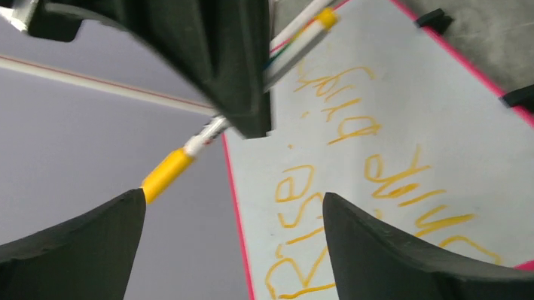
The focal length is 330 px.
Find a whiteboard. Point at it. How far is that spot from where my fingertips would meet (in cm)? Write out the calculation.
Where the fingertips would meet: pixel (233, 198), depth ~ 14.9 cm
Whiteboard: pixel (399, 136), depth ~ 33.1 cm
Forward = object depth - fingertip depth = 33.1 - 14.9 = 18.2 cm
Right of the fingertips ~ 16.2 cm
Down from the fingertips ~ -4.2 cm
Total distance = sqrt(forward**2 + right**2 + down**2) = sqrt(18.2**2 + 16.2**2 + (-4.2)**2) = 24.7 cm
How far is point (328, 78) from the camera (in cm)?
43.1
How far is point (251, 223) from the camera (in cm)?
38.2
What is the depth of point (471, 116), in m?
0.298
